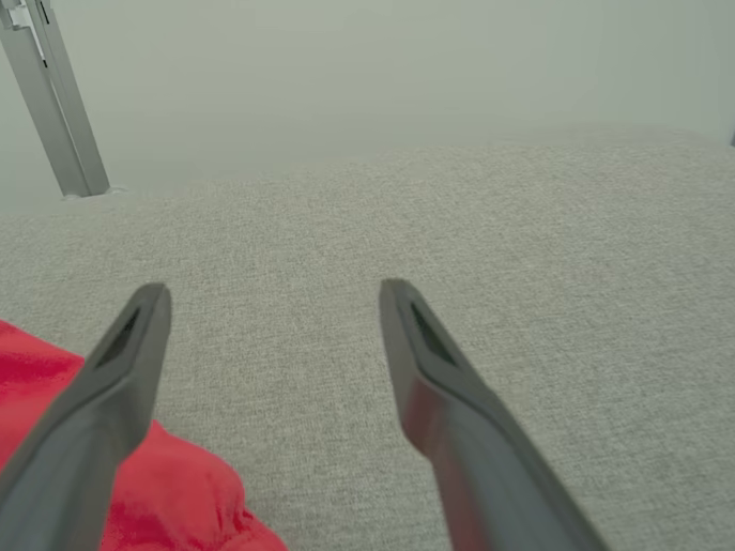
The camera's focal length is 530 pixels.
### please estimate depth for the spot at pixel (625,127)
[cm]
48.3 cm

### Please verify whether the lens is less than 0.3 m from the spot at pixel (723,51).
No

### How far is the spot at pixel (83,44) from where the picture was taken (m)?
0.589 m

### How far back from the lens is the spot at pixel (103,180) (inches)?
27.3 in

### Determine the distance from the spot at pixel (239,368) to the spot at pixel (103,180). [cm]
58.1 cm

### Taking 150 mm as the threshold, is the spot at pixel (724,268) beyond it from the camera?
Yes

